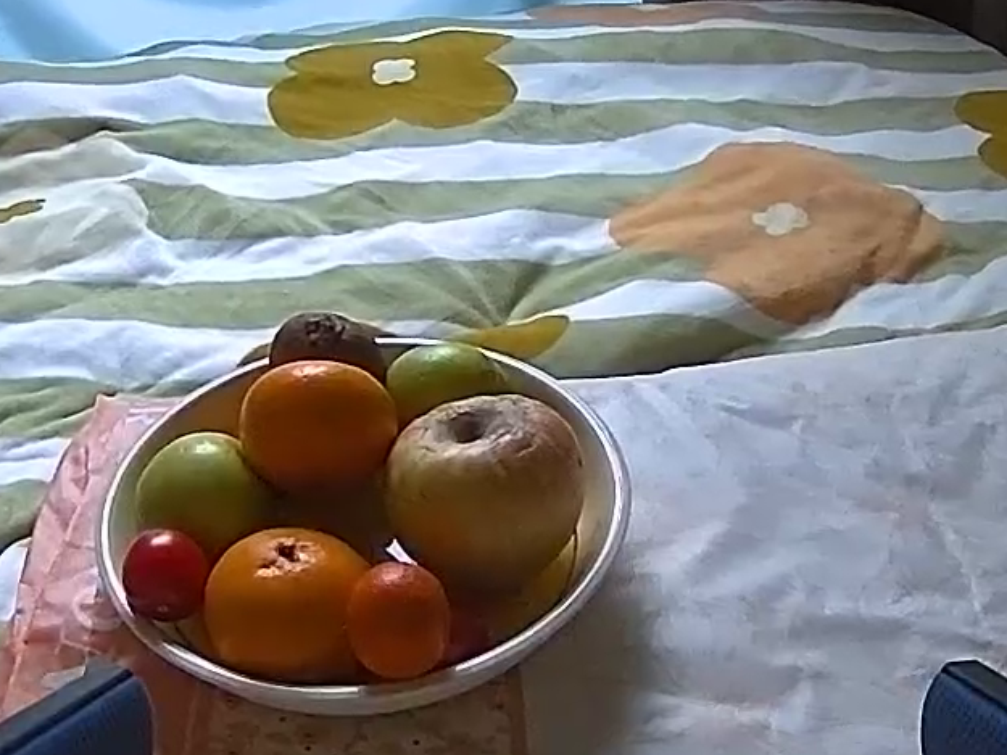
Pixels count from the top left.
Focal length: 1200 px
what depth is the bowl at
(in cm)
roughly 46.5 centimeters
What does the bigger orange at (313, 422) measure across in cm?
roughly 5.9 centimeters
Measure the straight-line distance from the bowl at (600, 480) to the tiny orange fruit at (393, 610). (in cm)
roughly 12.0 centimeters
To grasp the tiny orange fruit at (393, 610), what opening width is needed in cm?
roughly 3.3 centimeters
What depth does the camera see the bigger orange at (313, 422) at in cm?
roughly 43.2 centimeters
